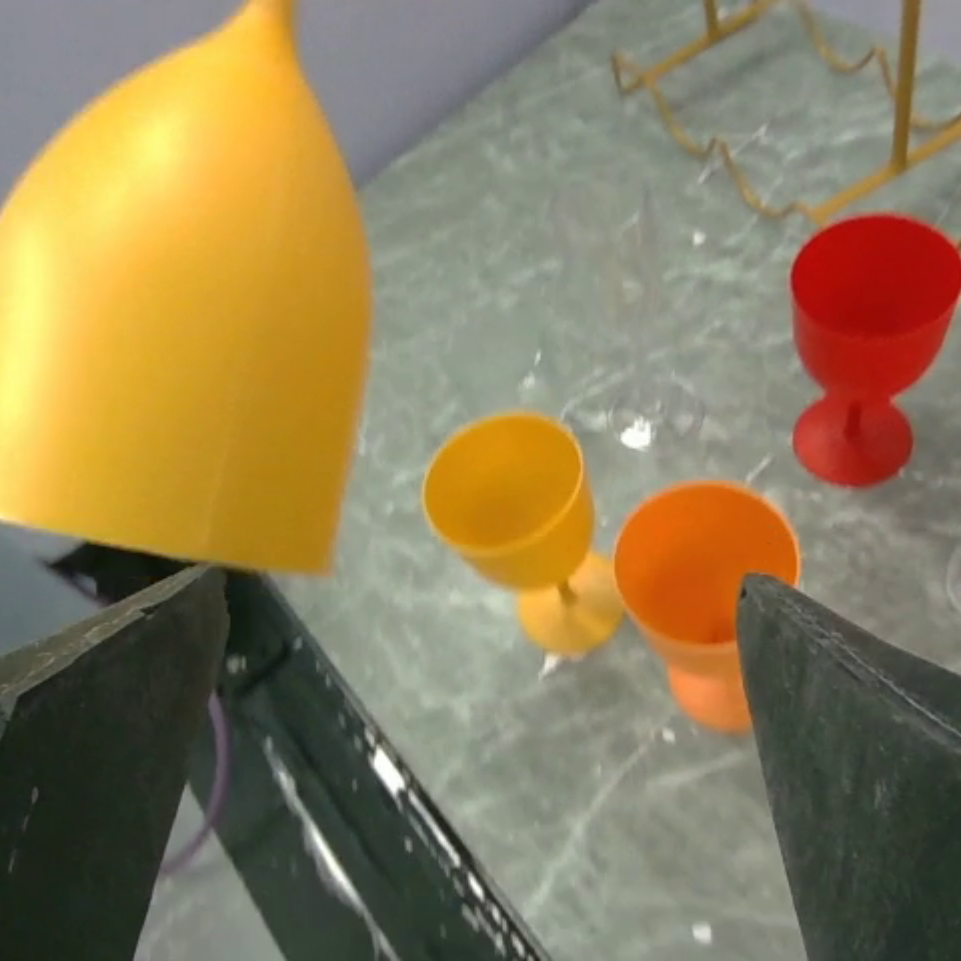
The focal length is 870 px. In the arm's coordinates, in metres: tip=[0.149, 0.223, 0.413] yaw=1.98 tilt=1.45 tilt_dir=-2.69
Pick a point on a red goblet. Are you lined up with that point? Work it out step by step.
Red goblet: pixel (879, 269)
Where the gripper would land if lowered vertically: (727, 893)
Offset right in the picture ~ 0.135 m
Offset up in the picture ~ 0.292 m
Picture right, in the arm's axes = (cos(yaw), sin(yaw)) = (cos(1.98), sin(1.98)) = (-0.398, 0.917)
Picture up, in the arm's axes = (-sin(yaw), cos(yaw)) = (-0.917, -0.398)
Move = offset right * picture right + offset up * picture up = 0.135 * (-0.398, 0.917) + 0.292 * (-0.917, -0.398) = (-0.321, 0.008) m
Goal = tip + move = (0.149, 0.223) + (-0.321, 0.008) = (-0.172, 0.231) m
Length of the move = sqrt((-0.321)**2 + 0.008**2) = 0.321 m
Lined up (within 0.02 m)? 0.321 >= 0.02, so no
